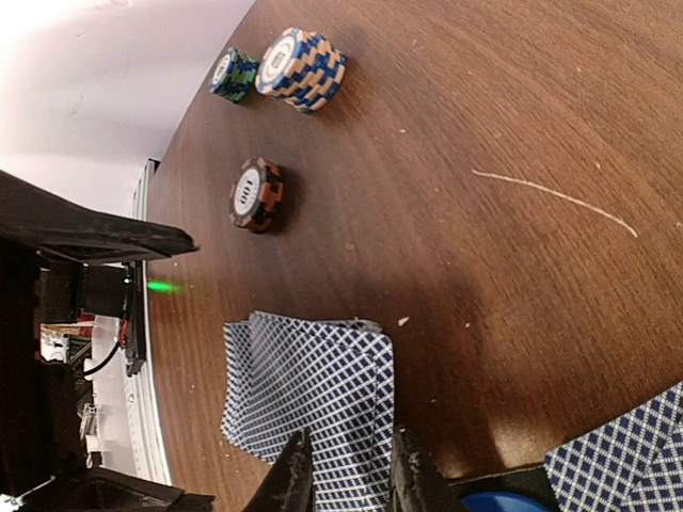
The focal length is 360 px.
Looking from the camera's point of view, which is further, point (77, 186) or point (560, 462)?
point (77, 186)

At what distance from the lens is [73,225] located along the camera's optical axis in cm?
9.0

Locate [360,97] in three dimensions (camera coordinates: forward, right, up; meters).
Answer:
(0.156, 0.006, 0.072)

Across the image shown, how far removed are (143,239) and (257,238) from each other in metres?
0.10

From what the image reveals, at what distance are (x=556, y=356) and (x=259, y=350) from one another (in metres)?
0.12

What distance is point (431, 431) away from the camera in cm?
10.3

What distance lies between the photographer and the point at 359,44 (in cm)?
16.5

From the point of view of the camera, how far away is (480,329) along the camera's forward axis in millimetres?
99

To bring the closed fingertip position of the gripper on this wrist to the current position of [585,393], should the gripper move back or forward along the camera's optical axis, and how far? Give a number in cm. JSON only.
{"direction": "back", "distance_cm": 1.9}

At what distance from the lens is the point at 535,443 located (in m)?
0.08

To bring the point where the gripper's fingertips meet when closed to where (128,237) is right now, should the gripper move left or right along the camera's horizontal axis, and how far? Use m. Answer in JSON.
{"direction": "left", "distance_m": 0.069}

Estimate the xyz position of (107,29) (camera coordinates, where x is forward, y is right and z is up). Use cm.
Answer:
(31.6, -29.3, 27.4)

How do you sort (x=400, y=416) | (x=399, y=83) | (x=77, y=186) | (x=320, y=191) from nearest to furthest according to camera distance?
1. (x=400, y=416)
2. (x=399, y=83)
3. (x=320, y=191)
4. (x=77, y=186)

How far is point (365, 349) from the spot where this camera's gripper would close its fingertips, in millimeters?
30

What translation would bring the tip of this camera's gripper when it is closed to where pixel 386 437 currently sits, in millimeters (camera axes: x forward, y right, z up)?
(4, 10, 0)

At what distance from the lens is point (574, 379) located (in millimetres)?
76

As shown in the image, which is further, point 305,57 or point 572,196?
point 305,57

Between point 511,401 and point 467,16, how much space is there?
14.0cm

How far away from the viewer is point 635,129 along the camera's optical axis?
0.238 ft

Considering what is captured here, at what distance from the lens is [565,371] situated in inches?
3.10

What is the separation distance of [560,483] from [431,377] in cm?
5.2

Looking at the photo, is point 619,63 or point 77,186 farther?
point 77,186

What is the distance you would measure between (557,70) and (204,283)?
0.24m

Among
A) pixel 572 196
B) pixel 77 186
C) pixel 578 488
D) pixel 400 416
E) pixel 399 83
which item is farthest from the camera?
pixel 77 186

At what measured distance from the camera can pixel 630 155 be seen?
7.4cm

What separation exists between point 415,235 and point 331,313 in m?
0.05

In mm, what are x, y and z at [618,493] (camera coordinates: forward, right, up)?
(56, 65, -58)
